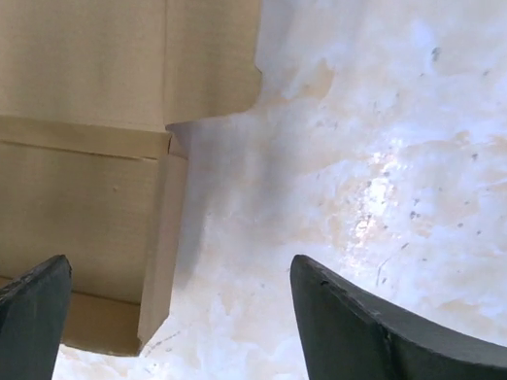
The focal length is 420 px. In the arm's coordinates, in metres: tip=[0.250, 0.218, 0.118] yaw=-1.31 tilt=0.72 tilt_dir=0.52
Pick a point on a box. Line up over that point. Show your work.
Box: pixel (26, 71)
Where the gripper would land: (220, 209)
Error right in the image ~ -0.083 m
Error up in the image ~ 0.072 m
Image right, in the arm's axes = (cos(yaw), sin(yaw)) = (cos(-1.31), sin(-1.31)) = (0.258, -0.966)
Image up, in the arm's axes = (-sin(yaw), cos(yaw)) = (0.966, 0.258)
Move = error right * image right + error up * image up = -0.083 * (0.258, -0.966) + 0.072 * (0.966, 0.258) = (0.048, 0.099) m
Target = tip + move = (0.250, 0.218) + (0.048, 0.099) = (0.298, 0.317) m
Length of the move = sqrt(0.048**2 + 0.099**2) = 0.110 m
Already lined up (within 0.02 m)? 0.110 >= 0.02, so no
